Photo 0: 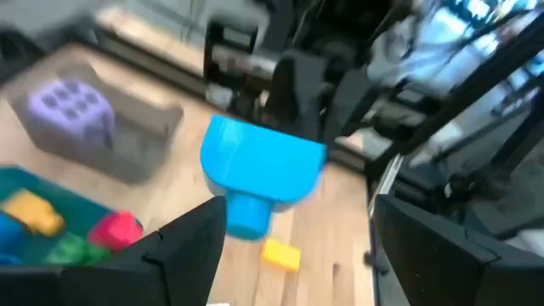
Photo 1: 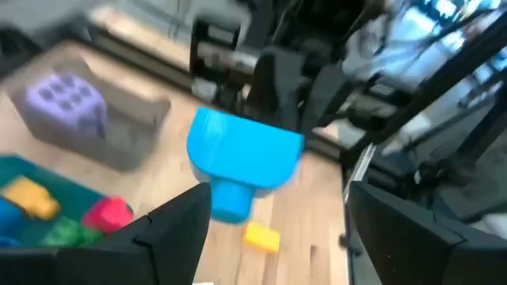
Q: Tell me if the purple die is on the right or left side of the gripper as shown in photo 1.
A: left
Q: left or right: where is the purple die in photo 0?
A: left
